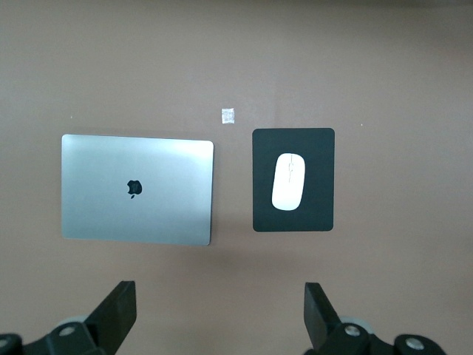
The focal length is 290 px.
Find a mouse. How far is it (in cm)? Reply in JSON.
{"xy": [289, 180], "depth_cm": 57.5}
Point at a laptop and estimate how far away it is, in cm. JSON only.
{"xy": [137, 189], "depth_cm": 57.1}
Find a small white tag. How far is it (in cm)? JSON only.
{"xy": [228, 115], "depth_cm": 56.7}
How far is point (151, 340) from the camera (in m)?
0.605
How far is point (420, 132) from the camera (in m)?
0.565
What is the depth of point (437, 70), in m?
0.556
